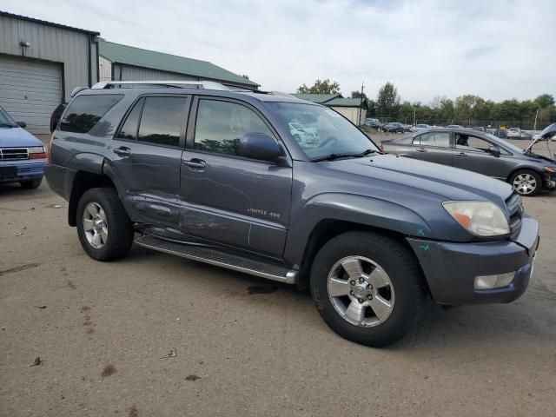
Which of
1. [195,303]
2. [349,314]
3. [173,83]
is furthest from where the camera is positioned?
[173,83]

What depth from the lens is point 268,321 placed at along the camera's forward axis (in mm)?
3654

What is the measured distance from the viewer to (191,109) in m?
4.20

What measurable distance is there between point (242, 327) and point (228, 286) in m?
0.85

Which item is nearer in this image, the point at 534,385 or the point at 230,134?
the point at 534,385

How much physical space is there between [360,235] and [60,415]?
2108 millimetres

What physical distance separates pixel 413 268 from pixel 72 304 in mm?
2730

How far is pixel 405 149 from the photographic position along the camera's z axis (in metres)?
11.4

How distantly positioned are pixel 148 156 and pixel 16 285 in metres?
1.65

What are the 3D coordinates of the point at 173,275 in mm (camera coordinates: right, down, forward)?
(-1036, 666, 4555)

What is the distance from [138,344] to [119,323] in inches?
15.1

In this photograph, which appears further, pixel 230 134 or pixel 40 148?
pixel 40 148

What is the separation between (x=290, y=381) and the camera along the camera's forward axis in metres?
2.84

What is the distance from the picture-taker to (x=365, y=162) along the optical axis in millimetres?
3779

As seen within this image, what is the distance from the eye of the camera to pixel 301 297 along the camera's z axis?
4.16 metres

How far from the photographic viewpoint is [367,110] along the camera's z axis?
78625 millimetres

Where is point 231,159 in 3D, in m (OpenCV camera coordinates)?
(-0.39, -0.41, 3.85)

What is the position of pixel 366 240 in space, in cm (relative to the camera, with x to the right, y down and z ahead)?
(61, 22, 317)

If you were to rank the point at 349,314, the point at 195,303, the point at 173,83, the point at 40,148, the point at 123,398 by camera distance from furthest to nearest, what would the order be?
the point at 40,148
the point at 173,83
the point at 195,303
the point at 349,314
the point at 123,398

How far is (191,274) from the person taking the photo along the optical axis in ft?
15.1

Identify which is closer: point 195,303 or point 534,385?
point 534,385

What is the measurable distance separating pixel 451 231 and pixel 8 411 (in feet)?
9.09

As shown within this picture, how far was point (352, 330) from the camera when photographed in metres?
3.30
